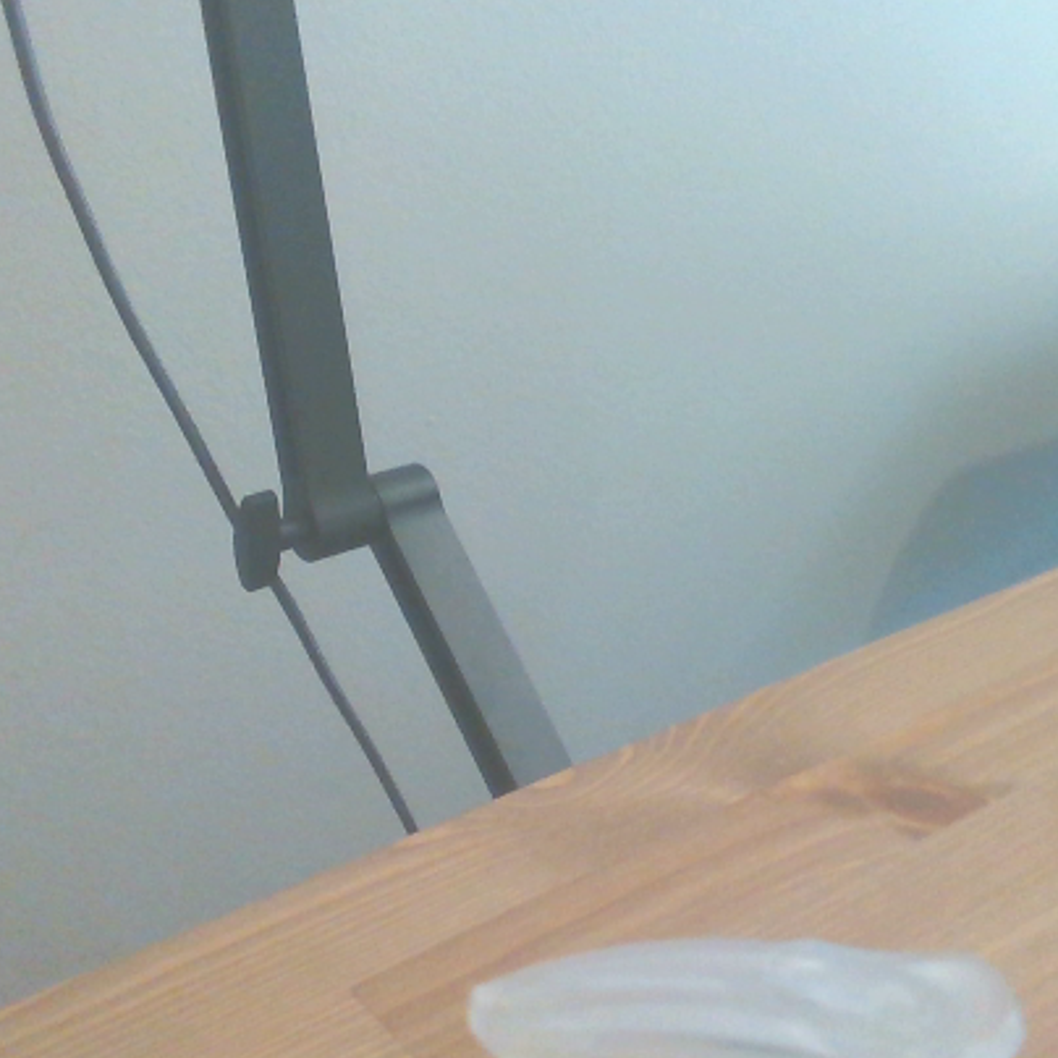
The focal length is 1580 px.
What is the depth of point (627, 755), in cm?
49.0
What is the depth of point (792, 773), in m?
0.488
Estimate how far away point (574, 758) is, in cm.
95.7
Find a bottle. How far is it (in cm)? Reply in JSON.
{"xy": [745, 1009], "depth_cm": 39.3}
